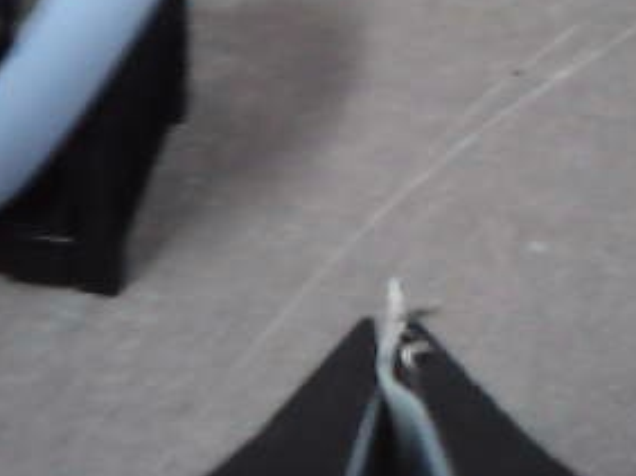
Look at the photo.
(1) Tell me the distance from the viewpoint to the spot at pixel (x=197, y=118). Measure in centimeters.
Solution: 47.9
(2) Tell me the distance from the viewpoint to the spot at pixel (x=116, y=359). Measure in centimeters.
Solution: 38.0
(3) Tell me the distance from the viewpoint to the spot at pixel (x=343, y=242). Measure in centimeters.
Solution: 42.9
(4) Tell me the distance from the viewpoint to the spot at pixel (x=307, y=247). Measure in centimeters.
Solution: 42.6
(5) Tell me the distance from the viewpoint to the spot at pixel (x=540, y=364). Measure in centimeters.
Solution: 39.0
(6) Tell me the distance from the viewpoint to the spot at pixel (x=213, y=344). Measure in centimeters.
Solution: 38.8
